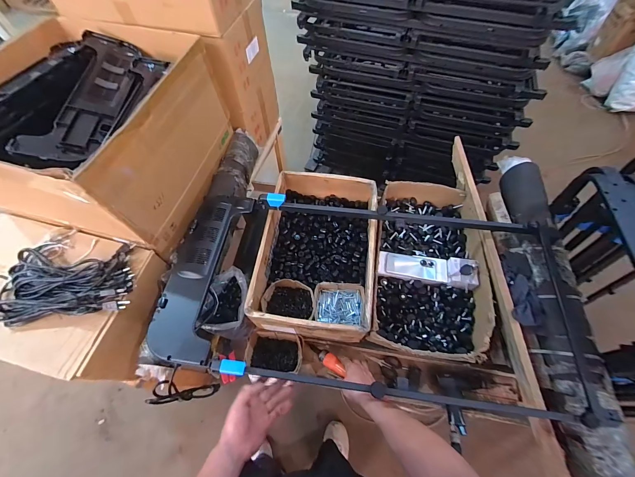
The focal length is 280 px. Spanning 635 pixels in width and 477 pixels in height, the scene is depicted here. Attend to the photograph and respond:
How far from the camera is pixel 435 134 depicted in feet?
4.59

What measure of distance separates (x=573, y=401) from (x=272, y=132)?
1412 millimetres

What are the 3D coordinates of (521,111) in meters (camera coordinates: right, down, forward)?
(0.978, -0.610, 1.321)

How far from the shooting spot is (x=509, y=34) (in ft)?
3.83

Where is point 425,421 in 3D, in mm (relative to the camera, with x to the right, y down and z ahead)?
(289, 489, 734)

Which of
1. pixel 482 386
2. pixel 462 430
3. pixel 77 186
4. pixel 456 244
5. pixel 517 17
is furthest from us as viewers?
pixel 517 17

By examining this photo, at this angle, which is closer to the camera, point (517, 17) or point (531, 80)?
point (517, 17)

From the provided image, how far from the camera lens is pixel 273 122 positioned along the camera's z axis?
53.14 inches

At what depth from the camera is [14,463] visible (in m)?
1.29

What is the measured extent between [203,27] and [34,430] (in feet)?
6.40

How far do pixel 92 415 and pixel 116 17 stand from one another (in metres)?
1.73

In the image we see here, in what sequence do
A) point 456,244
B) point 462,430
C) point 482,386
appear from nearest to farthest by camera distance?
point 462,430, point 482,386, point 456,244

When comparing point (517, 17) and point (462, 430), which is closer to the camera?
point (462, 430)

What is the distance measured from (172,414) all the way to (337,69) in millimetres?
1956

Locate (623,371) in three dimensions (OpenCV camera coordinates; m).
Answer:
(0.674, 0.293, 0.606)

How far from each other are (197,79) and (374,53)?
87.8 cm

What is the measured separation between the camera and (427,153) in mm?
1506

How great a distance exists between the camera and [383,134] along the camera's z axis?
161.5 cm

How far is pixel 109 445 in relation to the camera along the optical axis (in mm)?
1359

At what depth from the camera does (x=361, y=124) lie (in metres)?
1.64

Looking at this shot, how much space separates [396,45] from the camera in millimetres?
1218

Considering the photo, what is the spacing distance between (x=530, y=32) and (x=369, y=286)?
1.26 m
